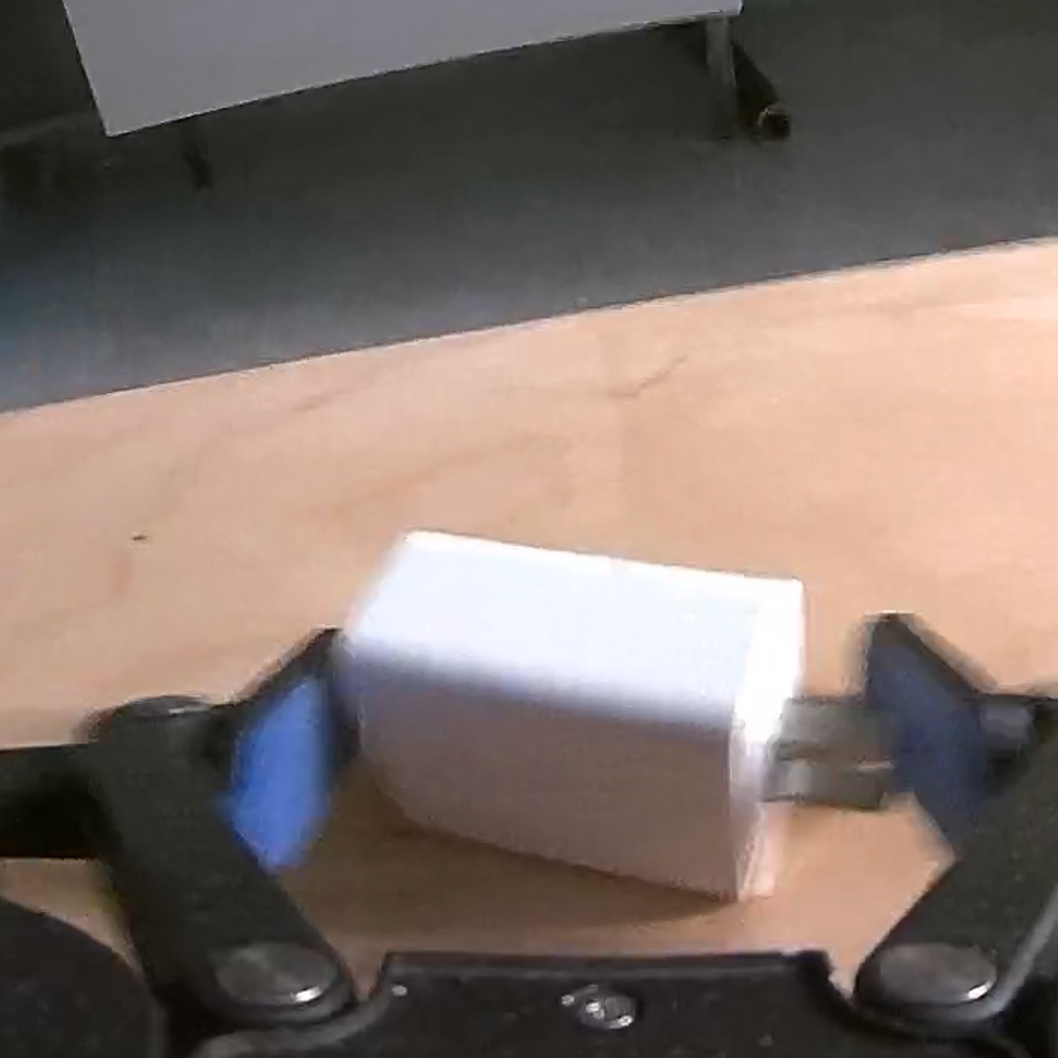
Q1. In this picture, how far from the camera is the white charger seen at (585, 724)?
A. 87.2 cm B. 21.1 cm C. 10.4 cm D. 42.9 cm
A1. C

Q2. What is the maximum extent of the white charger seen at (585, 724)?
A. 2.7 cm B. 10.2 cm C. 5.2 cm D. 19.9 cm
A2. C

